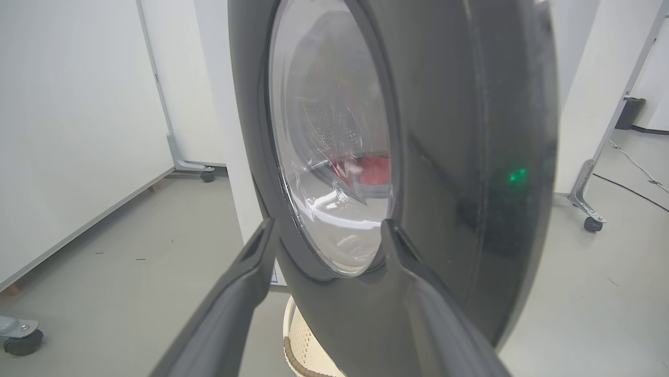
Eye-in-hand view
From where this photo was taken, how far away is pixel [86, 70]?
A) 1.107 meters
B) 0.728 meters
B)
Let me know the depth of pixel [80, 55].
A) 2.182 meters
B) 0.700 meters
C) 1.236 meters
B)
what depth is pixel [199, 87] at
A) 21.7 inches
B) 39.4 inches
B)
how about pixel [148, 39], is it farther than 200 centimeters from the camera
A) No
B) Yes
A)
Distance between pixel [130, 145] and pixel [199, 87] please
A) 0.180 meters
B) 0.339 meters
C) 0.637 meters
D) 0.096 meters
B)
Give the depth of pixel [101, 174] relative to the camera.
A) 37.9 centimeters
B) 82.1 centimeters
B)
